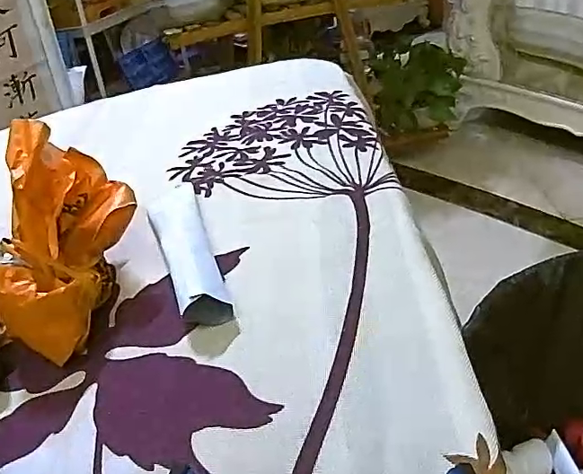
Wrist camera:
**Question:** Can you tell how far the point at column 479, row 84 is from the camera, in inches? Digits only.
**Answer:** 59.0

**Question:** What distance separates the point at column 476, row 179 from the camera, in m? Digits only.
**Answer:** 1.397

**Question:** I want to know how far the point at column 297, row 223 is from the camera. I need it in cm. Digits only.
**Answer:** 22.5

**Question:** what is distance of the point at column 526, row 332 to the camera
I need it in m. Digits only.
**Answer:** 0.294

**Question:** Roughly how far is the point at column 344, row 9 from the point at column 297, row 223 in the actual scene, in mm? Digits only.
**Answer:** 1092

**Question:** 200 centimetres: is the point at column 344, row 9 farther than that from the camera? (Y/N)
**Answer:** N

